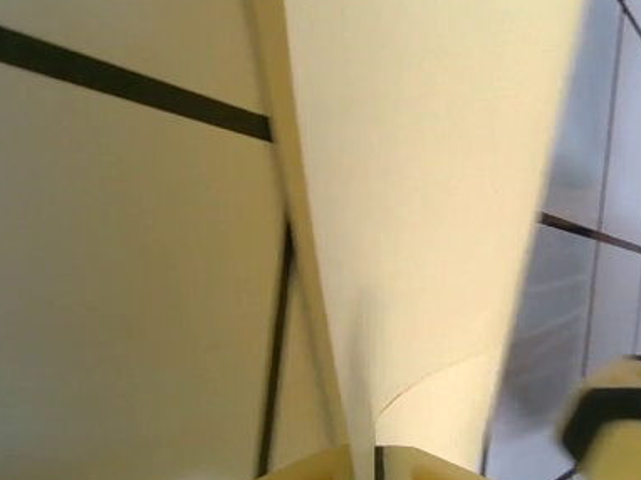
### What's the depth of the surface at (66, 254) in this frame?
8.4cm

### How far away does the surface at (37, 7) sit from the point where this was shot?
7.8cm

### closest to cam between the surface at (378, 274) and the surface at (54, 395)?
the surface at (54, 395)

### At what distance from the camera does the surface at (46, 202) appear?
8.1cm

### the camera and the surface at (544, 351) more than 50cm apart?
no

